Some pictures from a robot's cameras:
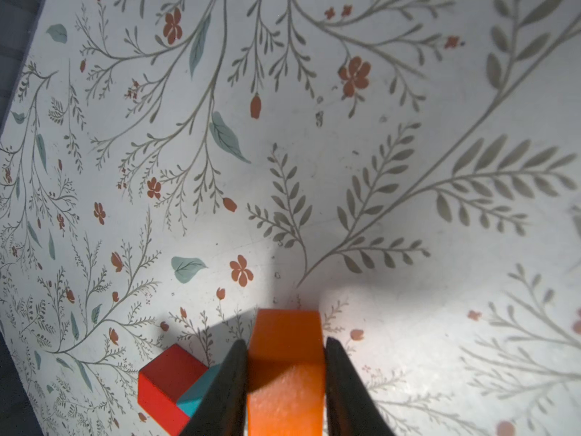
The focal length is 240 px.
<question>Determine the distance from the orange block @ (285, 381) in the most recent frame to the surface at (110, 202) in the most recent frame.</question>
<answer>184 mm.</answer>
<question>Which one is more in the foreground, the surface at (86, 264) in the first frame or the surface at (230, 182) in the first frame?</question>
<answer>The surface at (230, 182) in the first frame.</answer>
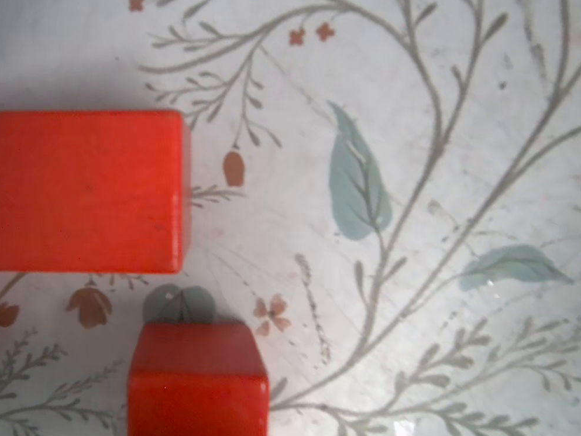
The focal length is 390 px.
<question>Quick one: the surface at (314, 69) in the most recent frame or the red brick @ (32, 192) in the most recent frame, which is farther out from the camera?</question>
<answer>The surface at (314, 69) in the most recent frame.</answer>
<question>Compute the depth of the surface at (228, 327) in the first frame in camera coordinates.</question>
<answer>155 mm.</answer>
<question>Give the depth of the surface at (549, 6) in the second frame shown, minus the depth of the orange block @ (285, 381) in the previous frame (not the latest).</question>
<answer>31 mm.</answer>
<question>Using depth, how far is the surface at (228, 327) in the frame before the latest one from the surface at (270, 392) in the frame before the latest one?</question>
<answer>81 mm.</answer>
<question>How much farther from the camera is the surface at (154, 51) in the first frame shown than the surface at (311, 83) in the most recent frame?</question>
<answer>38 mm.</answer>
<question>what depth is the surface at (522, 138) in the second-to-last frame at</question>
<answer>78 mm.</answer>
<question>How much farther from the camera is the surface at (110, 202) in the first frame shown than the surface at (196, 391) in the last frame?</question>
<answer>115 mm.</answer>
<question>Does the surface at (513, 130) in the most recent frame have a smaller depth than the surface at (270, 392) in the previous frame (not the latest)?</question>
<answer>Nope.</answer>
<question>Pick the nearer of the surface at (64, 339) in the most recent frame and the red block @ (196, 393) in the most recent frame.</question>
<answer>The red block @ (196, 393) in the most recent frame.</answer>
